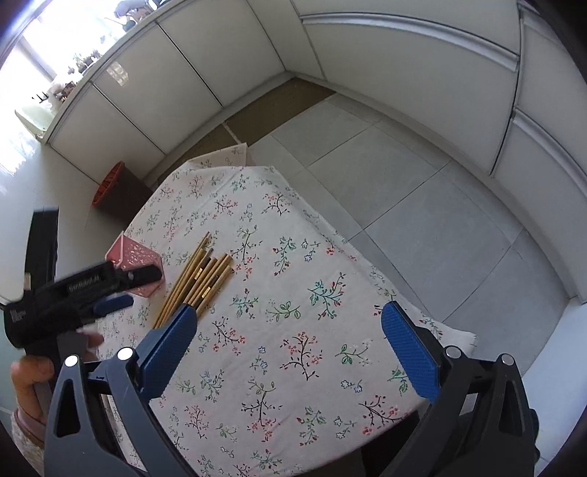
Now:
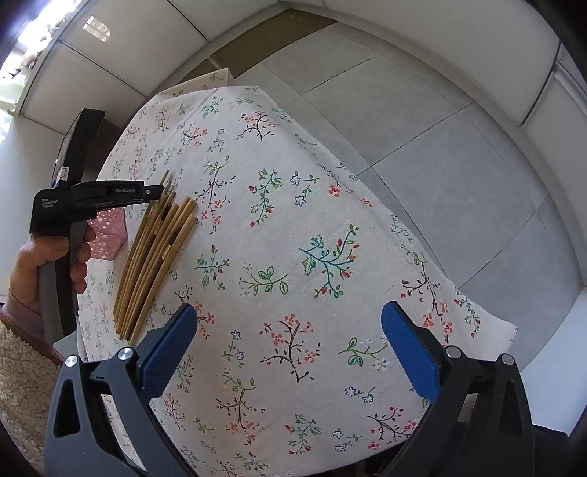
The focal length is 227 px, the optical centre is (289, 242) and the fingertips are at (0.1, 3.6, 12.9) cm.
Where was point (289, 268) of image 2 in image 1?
[301, 302]
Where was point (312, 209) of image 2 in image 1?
[315, 263]
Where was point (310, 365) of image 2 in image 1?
[316, 366]
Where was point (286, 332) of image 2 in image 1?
[298, 344]
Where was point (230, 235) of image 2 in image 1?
[259, 281]
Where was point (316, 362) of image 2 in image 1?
[320, 363]
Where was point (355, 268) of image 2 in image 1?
[344, 299]
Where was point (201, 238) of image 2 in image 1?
[236, 283]
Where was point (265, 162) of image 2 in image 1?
[283, 231]
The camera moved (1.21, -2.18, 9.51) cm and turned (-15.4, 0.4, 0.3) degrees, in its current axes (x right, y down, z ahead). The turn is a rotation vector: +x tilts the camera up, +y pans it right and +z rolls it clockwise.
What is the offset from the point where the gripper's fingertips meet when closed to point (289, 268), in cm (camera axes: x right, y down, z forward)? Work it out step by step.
Same point in image 1: (301, 302)
Lens distortion: small
With the camera's turn undone = (301, 302) rotated by (15.4, -0.4, -0.3) degrees = (299, 240)
Shift in y = 240 - 268 = -28 px
Pixels from centre = 240 - 242 = -2 px
Depth = (focal length * move down - pixels from centre * move ahead) / shift = (227 * (-2.18) - (-2) * 9.51) / (-28) = (-494.86 - (-19.02)) / (-28) = -475.84 / (-28) = 17.0 cm
Right of the camera = (x - centre x) * depth / focal length = (289 - 289) * 17.0 / 227 = 0.0 cm
Down from the camera = (y - centre y) * depth / focal length = (268 - 242) * 17.0 / 227 = 1.9 cm
Offset = (right, down, depth) - fingertips = (0.0, 1.9, 17.0) - (0.1, 3.6, 12.9) = (-0.1, -1.7, 4.1) cm
Would the fingertips close on that exact spot? no
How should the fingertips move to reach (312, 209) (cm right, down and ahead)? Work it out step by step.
Same point in image 1: (315, 263)
Lens distortion: small
With the camera's turn undone = (315, 263) rotated by (15.4, -0.4, -0.3) degrees = (314, 201)
Shift in y = 201 - 209 = -8 px, too small to triangulate
Depth ~ 17.5 cm
Right of the camera = (x - centre x) * depth / focal length = (312 - 289) * 17.5 / 227 = 1.8 cm
Down from the camera = (y - centre y) * depth / focal length = (209 - 242) * 17.5 / 227 = -2.5 cm
Offset = (right, down, depth) - fingertips = (1.8, -2.5, 17.5) - (0.1, 3.6, 12.9) = (1.7, -6.1, 4.6) cm
Would the fingertips close on that exact spot? no
